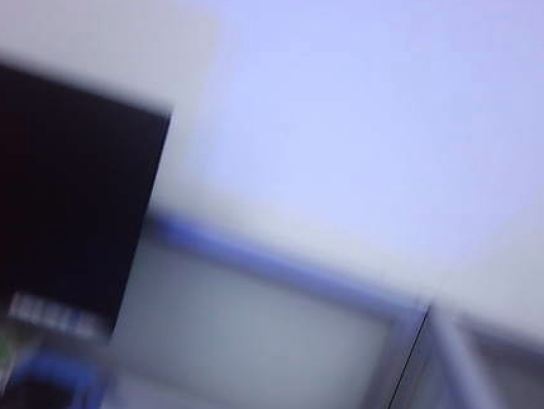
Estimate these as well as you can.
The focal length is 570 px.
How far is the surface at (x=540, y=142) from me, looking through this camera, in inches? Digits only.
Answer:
29.3
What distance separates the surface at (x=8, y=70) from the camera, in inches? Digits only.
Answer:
28.0
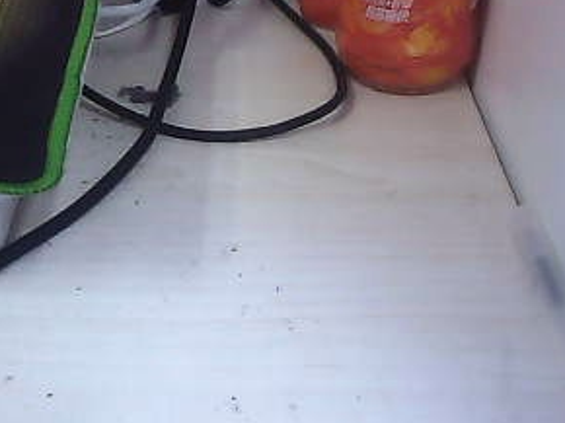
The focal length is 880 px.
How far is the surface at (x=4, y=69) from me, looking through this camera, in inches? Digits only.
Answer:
12.2
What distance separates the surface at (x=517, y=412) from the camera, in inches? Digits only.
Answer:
11.3
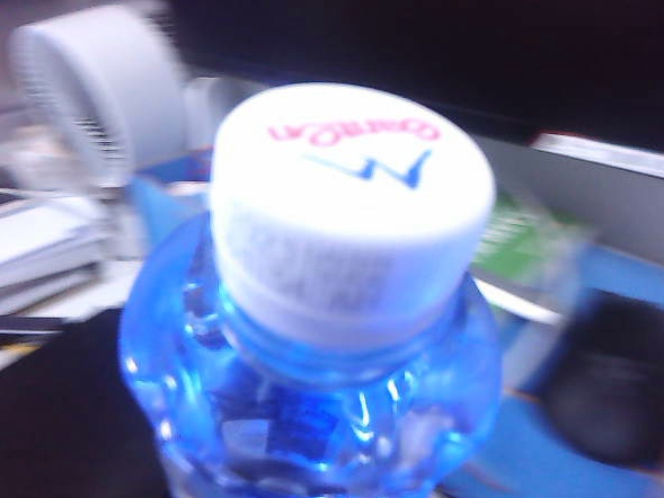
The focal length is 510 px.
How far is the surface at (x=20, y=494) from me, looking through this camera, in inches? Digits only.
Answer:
13.0
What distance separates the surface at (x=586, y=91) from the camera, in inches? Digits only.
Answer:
10.8
